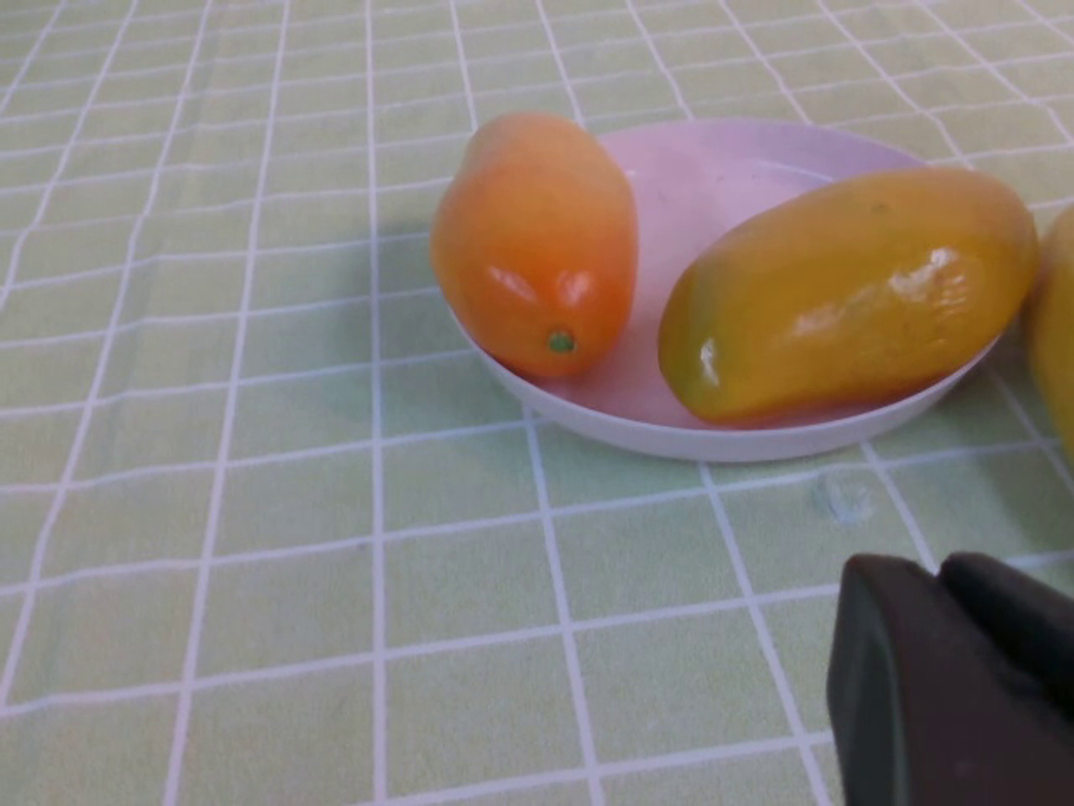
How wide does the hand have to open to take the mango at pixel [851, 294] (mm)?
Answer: Maybe 65mm.
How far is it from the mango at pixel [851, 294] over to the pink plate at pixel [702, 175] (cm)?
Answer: It comes to 15.1cm.
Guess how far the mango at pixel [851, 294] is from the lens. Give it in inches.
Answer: Around 10.6in.
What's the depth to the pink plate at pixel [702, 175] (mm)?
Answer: Approximately 405mm.
